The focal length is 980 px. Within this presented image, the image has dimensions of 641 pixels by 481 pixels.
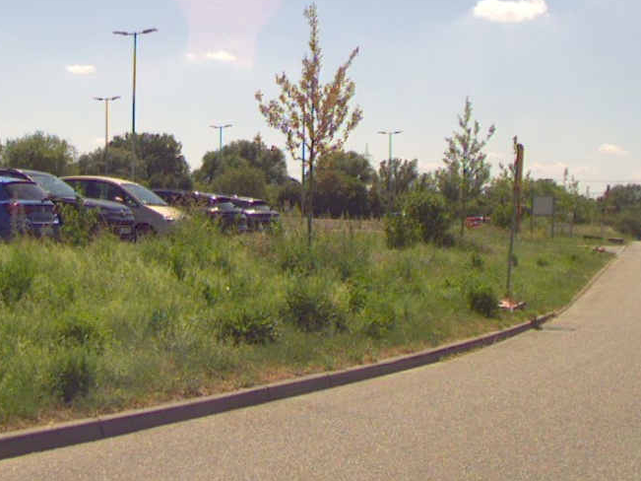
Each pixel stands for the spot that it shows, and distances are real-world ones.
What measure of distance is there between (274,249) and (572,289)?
21.9ft

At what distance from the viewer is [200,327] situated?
10007 mm

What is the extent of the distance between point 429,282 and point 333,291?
4417mm

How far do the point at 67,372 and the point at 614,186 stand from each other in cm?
4105

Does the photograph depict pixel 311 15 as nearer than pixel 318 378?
No

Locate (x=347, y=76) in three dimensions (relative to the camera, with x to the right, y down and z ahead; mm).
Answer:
(411, -2832, 17889)

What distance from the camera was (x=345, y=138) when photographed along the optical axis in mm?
18298

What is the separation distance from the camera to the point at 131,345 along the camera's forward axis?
864 centimetres

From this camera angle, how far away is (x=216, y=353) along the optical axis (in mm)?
8832

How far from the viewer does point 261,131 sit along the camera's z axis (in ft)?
59.5

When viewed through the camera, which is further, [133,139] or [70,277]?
[133,139]

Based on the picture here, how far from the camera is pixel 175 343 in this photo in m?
9.43

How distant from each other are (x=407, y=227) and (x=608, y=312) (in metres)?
9.73

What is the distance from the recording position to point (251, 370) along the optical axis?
28.7 feet

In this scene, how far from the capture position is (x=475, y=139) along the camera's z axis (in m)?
32.1

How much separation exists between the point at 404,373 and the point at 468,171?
22426mm

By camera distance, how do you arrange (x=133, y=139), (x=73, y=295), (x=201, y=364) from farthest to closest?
(x=133, y=139)
(x=73, y=295)
(x=201, y=364)

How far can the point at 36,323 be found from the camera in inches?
343

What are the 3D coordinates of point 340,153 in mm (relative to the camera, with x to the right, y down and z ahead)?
(291, -1522, 18006)

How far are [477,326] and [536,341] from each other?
0.72 m

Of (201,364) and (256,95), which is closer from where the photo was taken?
(201,364)

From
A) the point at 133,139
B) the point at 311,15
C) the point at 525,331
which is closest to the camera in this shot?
the point at 525,331

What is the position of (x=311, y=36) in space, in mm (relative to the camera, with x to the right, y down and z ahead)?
(-196, -3494, 17694)
